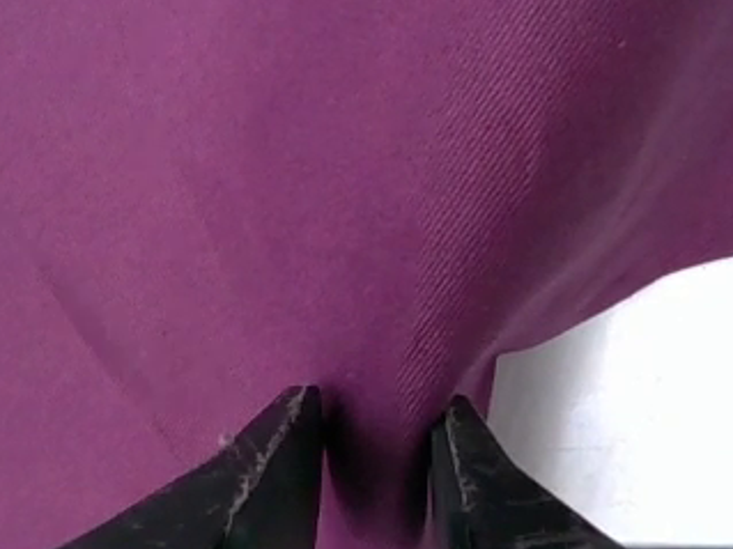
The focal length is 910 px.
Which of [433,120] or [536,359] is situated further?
[536,359]

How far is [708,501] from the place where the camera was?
7.68 inches

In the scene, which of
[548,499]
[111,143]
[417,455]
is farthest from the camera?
[111,143]

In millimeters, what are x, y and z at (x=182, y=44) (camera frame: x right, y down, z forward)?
(-30, -38, 151)

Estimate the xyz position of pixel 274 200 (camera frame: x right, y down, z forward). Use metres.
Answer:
(-0.015, -0.012, 0.149)

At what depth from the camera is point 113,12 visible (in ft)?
0.505

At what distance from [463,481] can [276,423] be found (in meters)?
0.034

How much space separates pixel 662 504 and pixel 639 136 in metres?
0.106

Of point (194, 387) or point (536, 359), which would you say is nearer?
point (194, 387)

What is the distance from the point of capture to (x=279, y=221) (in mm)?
150

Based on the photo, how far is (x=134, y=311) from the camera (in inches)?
6.81

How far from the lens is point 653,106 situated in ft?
0.410

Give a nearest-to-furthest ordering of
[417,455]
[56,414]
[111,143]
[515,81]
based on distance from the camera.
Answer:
[515,81] → [417,455] → [111,143] → [56,414]

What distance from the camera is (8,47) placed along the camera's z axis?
16.2 centimetres

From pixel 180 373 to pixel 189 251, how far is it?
0.025 metres

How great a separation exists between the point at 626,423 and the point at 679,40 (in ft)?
0.332

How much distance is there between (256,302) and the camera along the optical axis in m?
0.158

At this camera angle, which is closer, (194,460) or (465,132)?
(465,132)

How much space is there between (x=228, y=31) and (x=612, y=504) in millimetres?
134

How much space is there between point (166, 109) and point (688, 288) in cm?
10.7

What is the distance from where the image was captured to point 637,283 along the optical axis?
17.5 centimetres

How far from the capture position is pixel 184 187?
16.0 centimetres

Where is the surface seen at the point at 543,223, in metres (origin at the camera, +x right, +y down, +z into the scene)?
(0.025, -0.007, 0.127)
